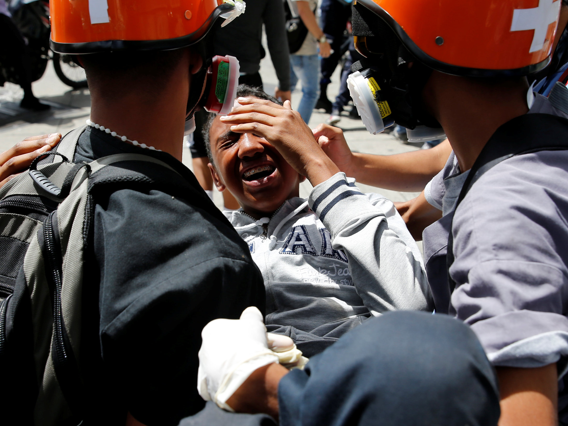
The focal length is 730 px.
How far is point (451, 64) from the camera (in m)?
1.38
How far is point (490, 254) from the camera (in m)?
1.17
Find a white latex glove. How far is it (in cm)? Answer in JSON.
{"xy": [239, 355], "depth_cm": 114.0}
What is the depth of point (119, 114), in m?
1.49
